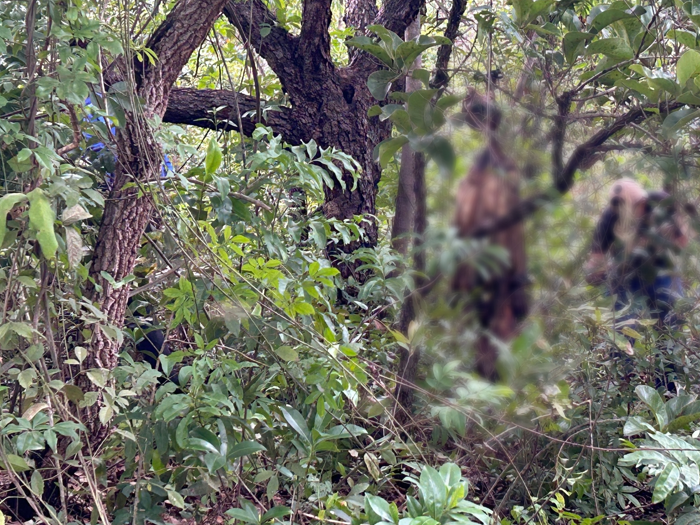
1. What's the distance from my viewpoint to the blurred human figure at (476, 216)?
Roughly 482.5 cm.
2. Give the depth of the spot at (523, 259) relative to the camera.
494.8 cm, roughly.
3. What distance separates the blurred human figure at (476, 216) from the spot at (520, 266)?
About 38.7 cm apart.
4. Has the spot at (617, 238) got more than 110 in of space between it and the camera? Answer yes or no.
Yes.
